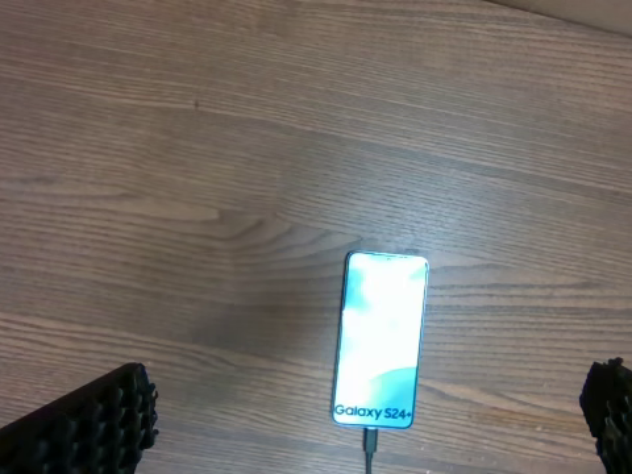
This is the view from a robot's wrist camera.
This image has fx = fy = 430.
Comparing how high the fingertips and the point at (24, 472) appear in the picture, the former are higher.
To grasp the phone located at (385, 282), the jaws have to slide right.
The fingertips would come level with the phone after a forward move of 10.4 inches.
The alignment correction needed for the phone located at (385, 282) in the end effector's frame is 0.8 inches to the right and 5.4 inches down.
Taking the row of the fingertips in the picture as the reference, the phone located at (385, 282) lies above it.
